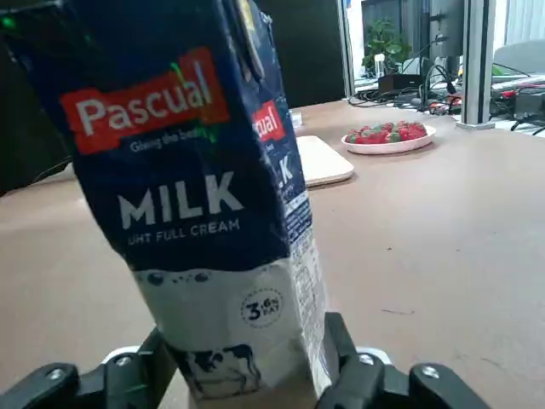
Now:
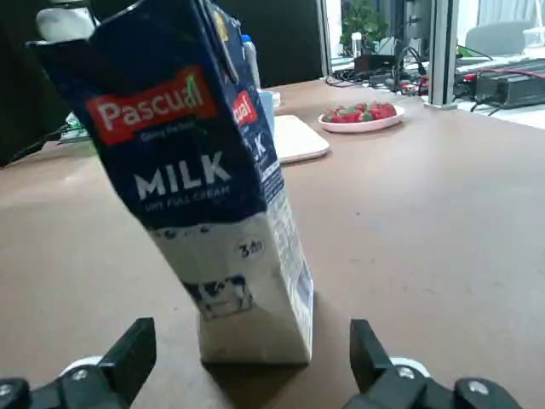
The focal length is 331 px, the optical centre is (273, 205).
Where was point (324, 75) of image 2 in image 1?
[346, 96]
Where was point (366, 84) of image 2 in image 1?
[391, 104]
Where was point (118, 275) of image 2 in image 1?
[112, 316]
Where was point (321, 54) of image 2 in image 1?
[343, 75]
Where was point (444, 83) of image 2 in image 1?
[480, 101]
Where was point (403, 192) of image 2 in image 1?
[442, 224]
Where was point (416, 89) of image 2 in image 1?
[446, 108]
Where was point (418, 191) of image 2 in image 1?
[461, 222]
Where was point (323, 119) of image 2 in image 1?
[346, 140]
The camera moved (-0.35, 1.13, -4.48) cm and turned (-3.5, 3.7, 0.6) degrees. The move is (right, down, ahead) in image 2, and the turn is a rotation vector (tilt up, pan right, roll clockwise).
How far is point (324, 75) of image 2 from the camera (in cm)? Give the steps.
Match in image 1: (346, 96)
Lens distortion: small
Corrected for the turn = (346, 96) rotated by (3.5, -3.7, -0.6) degrees = (324, 74)
Parallax in y = 74 - 75 = -1 px, too small to triangulate
Estimated depth ~ 175.2 cm
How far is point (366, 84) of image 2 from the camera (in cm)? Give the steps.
Match in image 1: (391, 104)
Lens distortion: small
Corrected for the turn = (391, 104) rotated by (3.5, -3.7, -0.6) degrees = (368, 83)
Parallax in x = 368 - 366 = 2 px, too small to triangulate
Estimated depth ~ 128.0 cm
